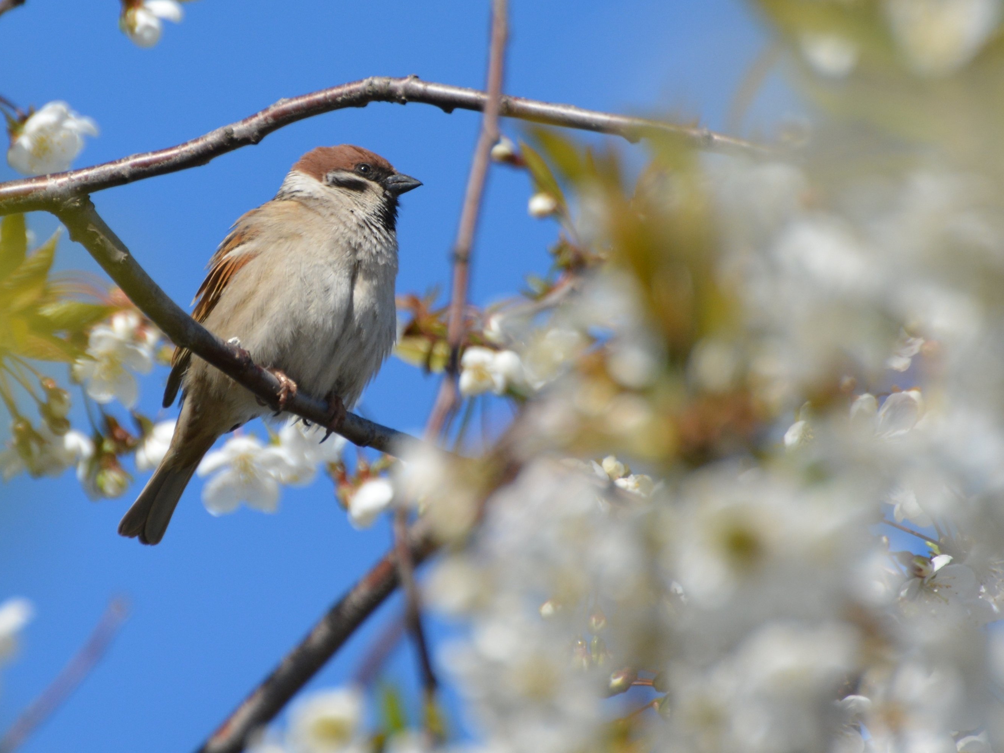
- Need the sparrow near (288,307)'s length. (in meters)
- Around 0.130 meters.
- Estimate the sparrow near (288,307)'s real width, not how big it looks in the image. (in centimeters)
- Around 5.7 centimeters.
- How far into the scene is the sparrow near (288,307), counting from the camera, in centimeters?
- Around 46.6 centimeters.
